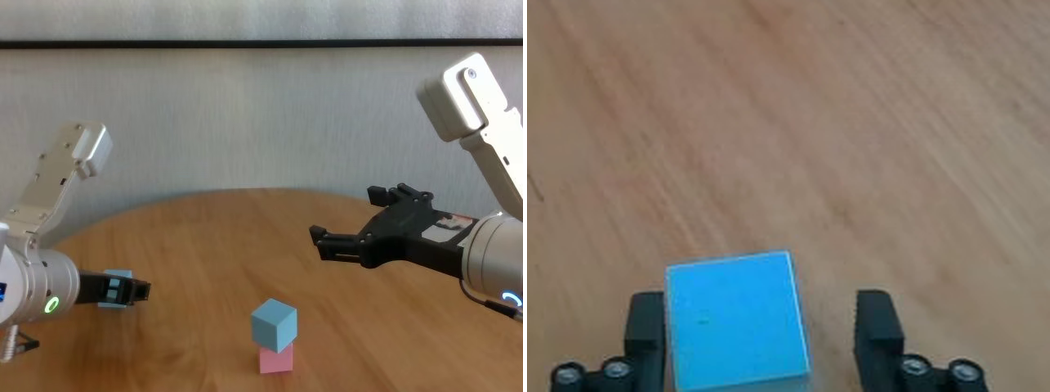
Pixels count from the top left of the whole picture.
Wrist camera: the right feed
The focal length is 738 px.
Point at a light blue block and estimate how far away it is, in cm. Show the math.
Location: (737, 333)
Opposite edges: (668, 347), (805, 326)
Size in the image = √((805 - 668)² + (347 - 326)²) = 139 px
True size ≈ 3.1 cm
Depth = focal length × true size / size in the image = 738 × 3.1 / 139 = 16.5 cm
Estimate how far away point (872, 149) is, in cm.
22.5
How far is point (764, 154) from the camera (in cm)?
22.9
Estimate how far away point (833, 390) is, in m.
0.19
